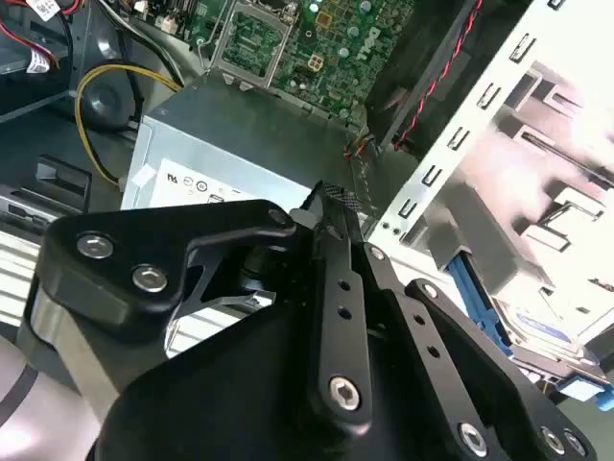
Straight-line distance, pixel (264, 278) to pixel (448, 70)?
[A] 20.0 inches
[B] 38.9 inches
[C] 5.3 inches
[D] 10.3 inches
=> C
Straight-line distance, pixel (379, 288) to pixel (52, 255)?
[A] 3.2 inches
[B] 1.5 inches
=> A
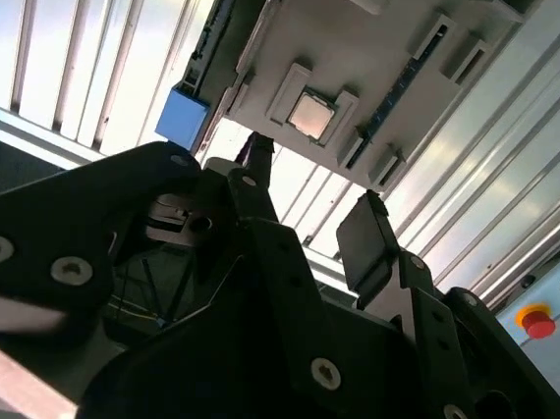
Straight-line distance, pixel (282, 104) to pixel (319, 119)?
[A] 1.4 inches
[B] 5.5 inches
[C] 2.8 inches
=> A
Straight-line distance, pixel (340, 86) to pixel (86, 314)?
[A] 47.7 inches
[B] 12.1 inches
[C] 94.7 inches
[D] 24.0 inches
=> B
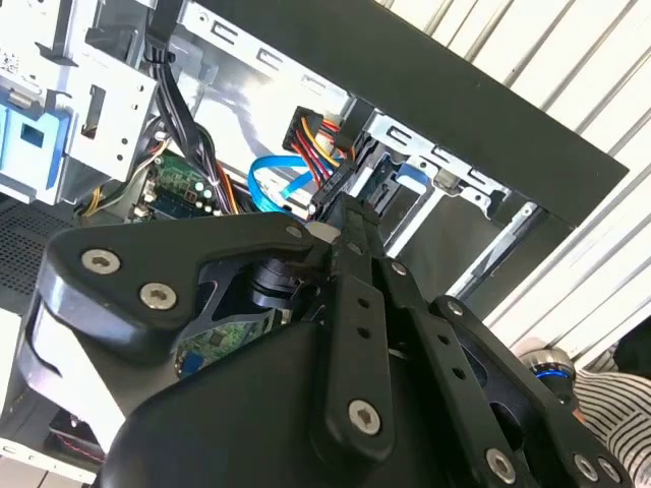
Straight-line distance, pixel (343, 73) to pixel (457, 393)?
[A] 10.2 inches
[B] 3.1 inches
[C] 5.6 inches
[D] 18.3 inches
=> C
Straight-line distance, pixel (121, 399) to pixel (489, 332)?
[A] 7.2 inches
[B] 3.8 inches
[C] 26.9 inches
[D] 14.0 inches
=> B
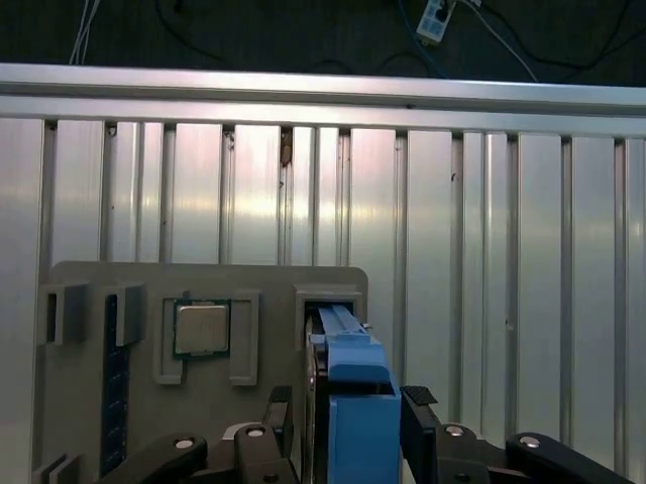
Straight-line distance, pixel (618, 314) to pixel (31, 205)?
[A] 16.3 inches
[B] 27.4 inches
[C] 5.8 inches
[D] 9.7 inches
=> A
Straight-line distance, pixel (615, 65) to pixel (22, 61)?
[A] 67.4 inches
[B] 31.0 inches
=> A
